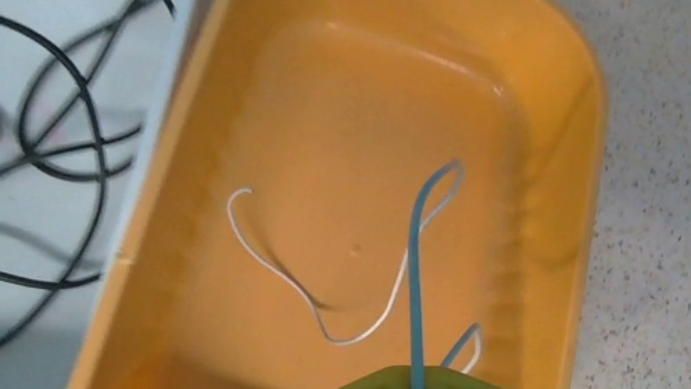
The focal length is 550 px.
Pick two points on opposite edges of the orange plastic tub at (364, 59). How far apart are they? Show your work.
True span ≈ 16.2 cm
Edges: (143, 192), (573, 347)
Span in pixels = sqrt((573 - 143)^2 + (347 - 192)^2) = 457 px
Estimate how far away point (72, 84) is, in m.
0.238
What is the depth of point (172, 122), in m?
0.184
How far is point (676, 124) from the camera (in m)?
0.321
